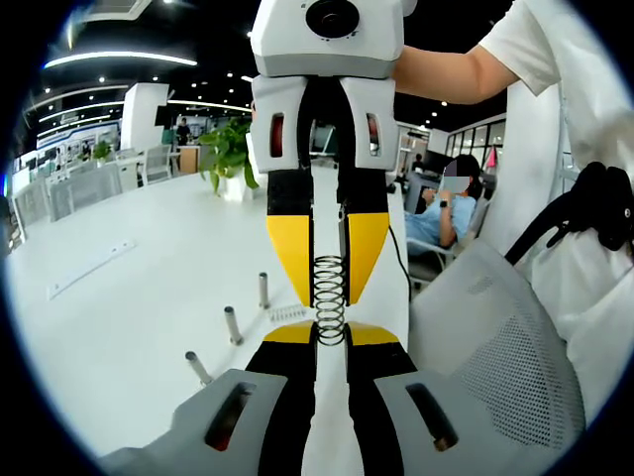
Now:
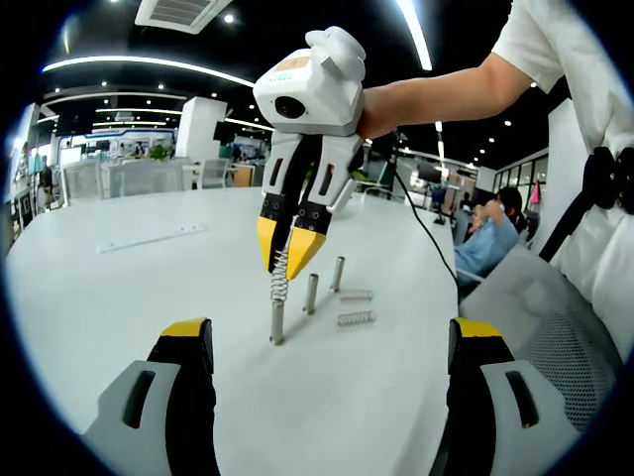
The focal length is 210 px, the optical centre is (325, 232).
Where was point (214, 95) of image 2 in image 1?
[155, 79]
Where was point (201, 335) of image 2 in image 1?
on the gripper
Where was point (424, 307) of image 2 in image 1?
[369, 312]
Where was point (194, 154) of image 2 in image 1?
[138, 143]
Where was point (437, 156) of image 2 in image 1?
hidden
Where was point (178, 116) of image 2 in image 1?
[121, 106]
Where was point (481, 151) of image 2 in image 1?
[433, 114]
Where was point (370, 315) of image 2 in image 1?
hidden
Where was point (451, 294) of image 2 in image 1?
[402, 287]
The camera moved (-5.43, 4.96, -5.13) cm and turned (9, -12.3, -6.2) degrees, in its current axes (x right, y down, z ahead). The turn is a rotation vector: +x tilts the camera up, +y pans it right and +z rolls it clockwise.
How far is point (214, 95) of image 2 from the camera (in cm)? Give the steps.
Match in image 1: (155, 79)
Lens distortion: too large to triangulate
Depth by eye ≈ 429.8 cm
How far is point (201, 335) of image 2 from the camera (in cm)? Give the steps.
Match in image 1: it moves with the camera, so can't triangulate
Depth by eye ≈ 7.4 cm
